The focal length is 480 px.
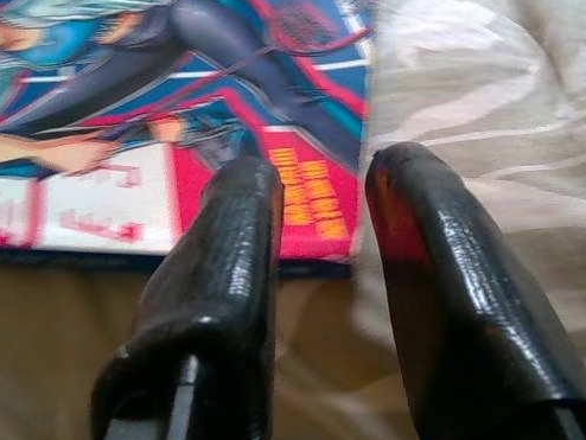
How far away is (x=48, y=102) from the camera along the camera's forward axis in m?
0.174

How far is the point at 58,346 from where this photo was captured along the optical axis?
5.77 inches

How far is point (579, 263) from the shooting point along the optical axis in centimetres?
12.4

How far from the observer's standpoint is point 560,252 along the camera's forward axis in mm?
126

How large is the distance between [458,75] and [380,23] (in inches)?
1.59

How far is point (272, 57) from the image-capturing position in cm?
16.5

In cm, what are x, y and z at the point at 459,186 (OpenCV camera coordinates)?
(3.0, -0.6, 8.5)

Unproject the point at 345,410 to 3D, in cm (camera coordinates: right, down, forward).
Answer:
(1.5, 5.5, 13.2)

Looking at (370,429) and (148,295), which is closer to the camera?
(148,295)

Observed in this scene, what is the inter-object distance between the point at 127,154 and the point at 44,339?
0.206ft

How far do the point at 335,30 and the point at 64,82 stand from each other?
100mm

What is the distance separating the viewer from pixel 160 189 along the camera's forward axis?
0.145 metres

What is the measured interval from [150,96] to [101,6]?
6.1 cm

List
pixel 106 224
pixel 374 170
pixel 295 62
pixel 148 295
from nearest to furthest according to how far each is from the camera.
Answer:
pixel 148 295 < pixel 374 170 < pixel 106 224 < pixel 295 62

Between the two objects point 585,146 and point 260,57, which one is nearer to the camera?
point 585,146

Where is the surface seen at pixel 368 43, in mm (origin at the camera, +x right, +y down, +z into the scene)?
(25, -60, 161)

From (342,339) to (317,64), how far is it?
0.297 feet

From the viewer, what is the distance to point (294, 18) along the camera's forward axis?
173mm

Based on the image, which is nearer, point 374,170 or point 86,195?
point 374,170

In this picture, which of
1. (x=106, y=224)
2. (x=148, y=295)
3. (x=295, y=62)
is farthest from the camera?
(x=295, y=62)

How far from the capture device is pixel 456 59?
0.543 ft

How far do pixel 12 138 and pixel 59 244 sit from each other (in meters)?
0.053

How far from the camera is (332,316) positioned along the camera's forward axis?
13.1 centimetres
